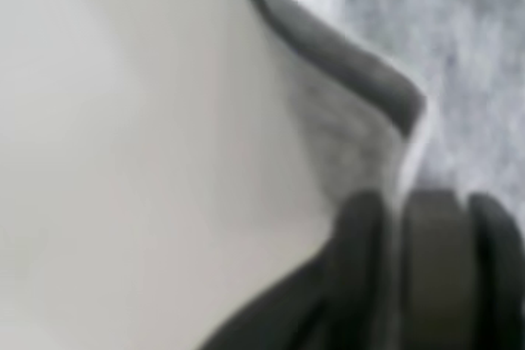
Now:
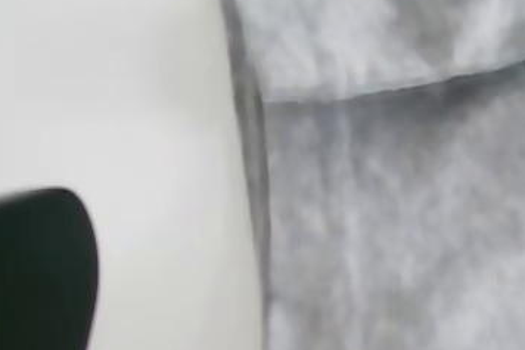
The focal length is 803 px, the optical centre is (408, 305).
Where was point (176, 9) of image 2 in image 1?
out of view
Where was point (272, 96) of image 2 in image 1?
out of view
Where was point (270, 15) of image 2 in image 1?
out of view
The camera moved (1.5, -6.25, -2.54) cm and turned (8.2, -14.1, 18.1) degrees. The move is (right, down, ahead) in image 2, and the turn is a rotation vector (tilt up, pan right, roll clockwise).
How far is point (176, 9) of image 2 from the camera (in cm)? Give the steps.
Match in image 1: out of view, so can't triangulate
Depth by eye ≈ 20.4 cm
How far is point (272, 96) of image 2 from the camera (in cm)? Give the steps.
Match in image 1: out of view, so can't triangulate
Depth by eye ≈ 18.7 cm
